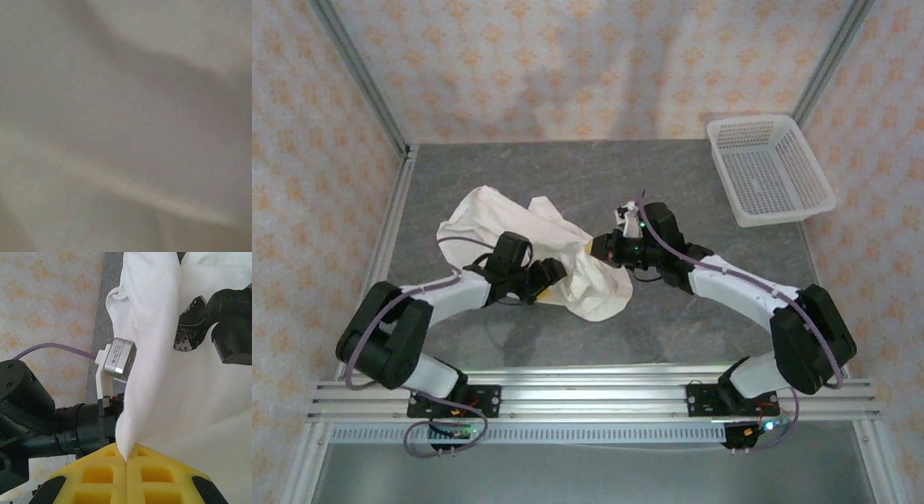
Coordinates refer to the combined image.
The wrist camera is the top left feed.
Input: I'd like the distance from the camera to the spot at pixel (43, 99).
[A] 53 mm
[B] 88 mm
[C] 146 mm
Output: [B]
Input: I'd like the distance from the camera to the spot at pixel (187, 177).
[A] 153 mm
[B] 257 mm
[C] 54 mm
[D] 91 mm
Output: [D]
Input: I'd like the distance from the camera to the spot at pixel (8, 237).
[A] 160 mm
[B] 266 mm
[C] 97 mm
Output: [C]
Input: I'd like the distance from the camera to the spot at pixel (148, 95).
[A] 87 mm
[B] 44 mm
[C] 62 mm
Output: [A]
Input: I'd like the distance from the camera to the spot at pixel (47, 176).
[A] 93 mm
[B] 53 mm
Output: [A]
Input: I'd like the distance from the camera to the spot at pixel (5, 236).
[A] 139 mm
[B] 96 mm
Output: [B]
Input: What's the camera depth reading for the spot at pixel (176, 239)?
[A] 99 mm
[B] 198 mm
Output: [A]
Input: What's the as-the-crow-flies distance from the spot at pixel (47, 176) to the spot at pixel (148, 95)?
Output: 25 mm.
